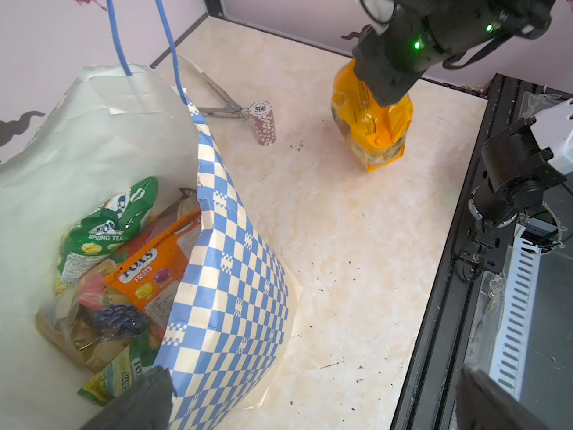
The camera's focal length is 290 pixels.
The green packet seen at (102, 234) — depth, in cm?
Maybe 32.6 centimetres.
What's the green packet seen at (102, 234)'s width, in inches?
About 2.0 inches.
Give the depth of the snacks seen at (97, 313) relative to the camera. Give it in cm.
Its depth is about 31.2 centimetres.
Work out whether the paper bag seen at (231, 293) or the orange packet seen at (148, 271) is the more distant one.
The orange packet is farther.
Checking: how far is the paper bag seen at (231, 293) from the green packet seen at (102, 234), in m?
I get 0.217 metres.
